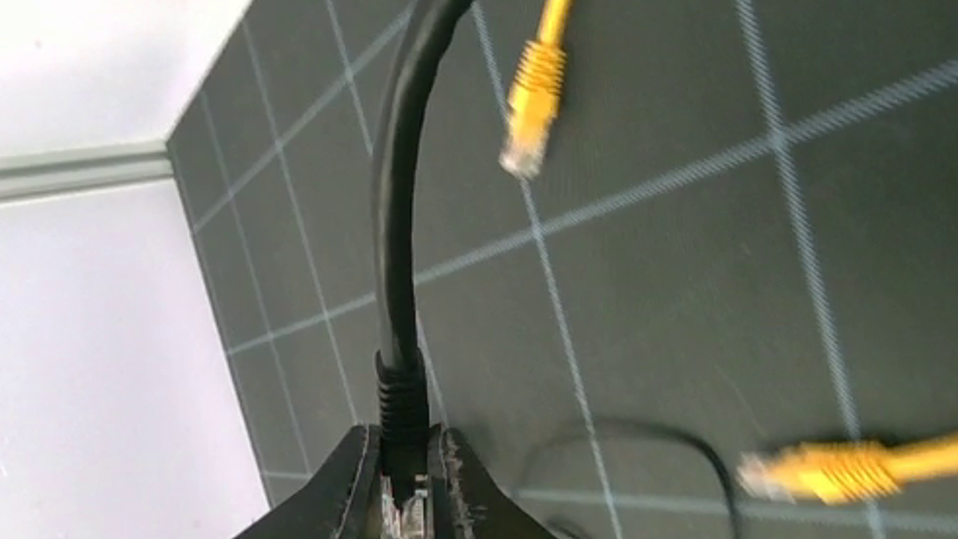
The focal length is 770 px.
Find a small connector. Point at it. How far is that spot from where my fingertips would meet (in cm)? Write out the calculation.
Where the fingertips would meet: pixel (404, 449), depth ≈ 14.9 cm
Small connector: pixel (539, 75), depth ≈ 25.6 cm
Forward = object depth - fingertip depth = 25.6 - 14.9 = 10.7 cm
Right of the fingertips ≈ 4.3 cm
Down from the fingertips ≈ -11.2 cm
Total distance = √(forward² + right² + down²) = √(10.7² + 4.3² + (-11.2)²) = 16.1 cm
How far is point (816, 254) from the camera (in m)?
0.204
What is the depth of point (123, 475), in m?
0.656
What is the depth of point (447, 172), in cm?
33.3
